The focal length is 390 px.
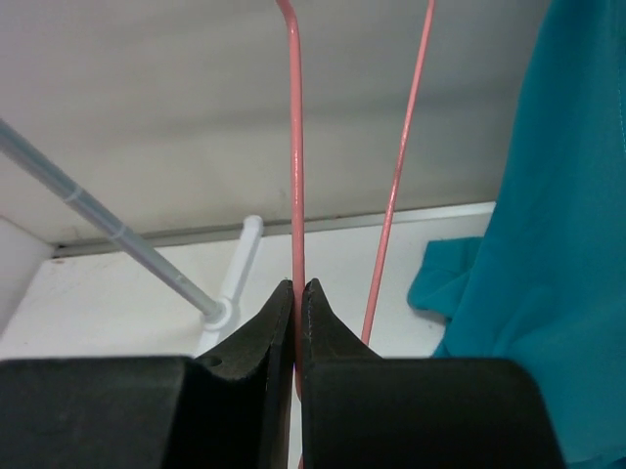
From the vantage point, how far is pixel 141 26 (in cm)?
42.7

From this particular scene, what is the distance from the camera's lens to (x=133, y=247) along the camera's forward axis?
0.419 meters

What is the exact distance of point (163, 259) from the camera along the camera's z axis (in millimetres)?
461

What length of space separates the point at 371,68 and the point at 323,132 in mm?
112

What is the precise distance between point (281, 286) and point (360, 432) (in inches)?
4.15

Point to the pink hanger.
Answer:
(297, 147)

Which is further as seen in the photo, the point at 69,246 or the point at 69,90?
the point at 69,246

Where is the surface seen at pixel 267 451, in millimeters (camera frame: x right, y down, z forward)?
(-8, 37, 67)

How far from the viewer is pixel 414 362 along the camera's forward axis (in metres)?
0.034

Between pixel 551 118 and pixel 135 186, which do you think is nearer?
pixel 551 118

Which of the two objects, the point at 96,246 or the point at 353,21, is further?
the point at 96,246

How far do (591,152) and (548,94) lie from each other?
0.175ft

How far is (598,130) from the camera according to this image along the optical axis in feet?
0.770

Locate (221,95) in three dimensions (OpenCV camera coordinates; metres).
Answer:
(-0.119, -0.181, 0.491)

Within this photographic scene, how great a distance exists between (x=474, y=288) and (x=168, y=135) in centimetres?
46.6

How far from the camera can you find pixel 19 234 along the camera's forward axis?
83.0 centimetres

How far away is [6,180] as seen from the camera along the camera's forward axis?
730 millimetres

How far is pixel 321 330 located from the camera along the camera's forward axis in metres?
0.093
